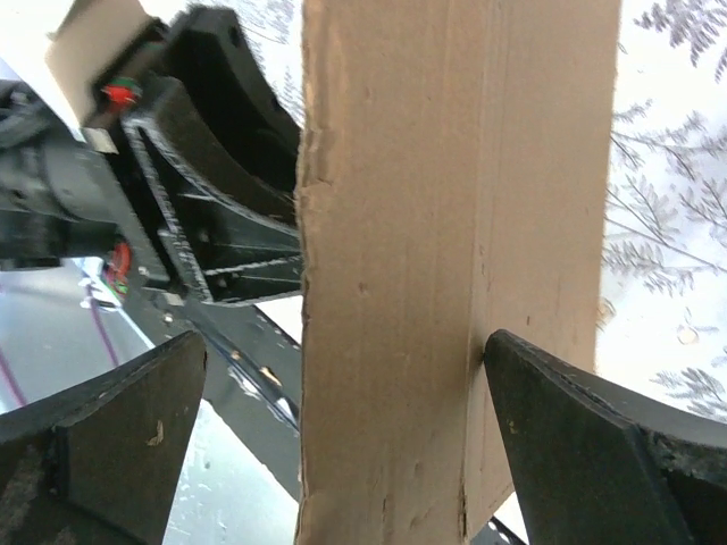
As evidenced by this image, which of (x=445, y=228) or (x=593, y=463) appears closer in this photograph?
(x=593, y=463)

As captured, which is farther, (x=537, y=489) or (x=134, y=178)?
(x=134, y=178)

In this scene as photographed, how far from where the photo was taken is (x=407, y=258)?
0.116 m

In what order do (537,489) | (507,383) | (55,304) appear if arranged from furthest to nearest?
(55,304) > (507,383) > (537,489)

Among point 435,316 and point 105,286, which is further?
point 105,286

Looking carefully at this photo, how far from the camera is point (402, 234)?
0.373 feet

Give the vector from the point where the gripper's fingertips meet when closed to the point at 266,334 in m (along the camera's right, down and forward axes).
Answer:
(-0.080, 0.035, 0.282)

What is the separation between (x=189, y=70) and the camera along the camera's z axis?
0.181 metres

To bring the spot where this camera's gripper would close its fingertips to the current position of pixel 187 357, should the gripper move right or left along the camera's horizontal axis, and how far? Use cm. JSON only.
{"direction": "left", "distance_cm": 4.1}

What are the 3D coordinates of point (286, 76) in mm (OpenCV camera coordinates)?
(-62, -158, 396)

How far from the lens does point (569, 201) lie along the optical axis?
0.193 meters

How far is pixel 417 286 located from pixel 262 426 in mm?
362

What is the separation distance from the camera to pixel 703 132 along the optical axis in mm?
256

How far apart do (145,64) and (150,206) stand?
1.96 inches

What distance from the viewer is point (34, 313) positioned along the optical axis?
0.669 m

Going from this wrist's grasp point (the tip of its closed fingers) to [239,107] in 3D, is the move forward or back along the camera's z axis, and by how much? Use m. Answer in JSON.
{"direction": "forward", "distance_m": 0.044}

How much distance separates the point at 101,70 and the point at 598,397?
0.168 meters

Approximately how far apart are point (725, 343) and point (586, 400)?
22.5 centimetres

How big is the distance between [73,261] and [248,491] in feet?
1.190

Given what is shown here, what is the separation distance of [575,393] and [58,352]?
0.711m

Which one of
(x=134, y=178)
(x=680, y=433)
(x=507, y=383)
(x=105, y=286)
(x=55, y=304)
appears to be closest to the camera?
(x=680, y=433)

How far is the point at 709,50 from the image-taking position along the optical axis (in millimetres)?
252

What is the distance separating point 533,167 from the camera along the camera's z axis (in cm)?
16.4

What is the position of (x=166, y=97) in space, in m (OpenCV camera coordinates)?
(-0.061, -0.055, 0.151)

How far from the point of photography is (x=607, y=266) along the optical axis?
28.5cm

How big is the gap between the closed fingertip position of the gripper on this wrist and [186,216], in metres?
0.079

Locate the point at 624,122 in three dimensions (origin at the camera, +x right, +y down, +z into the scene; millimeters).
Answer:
(143, -83, 274)
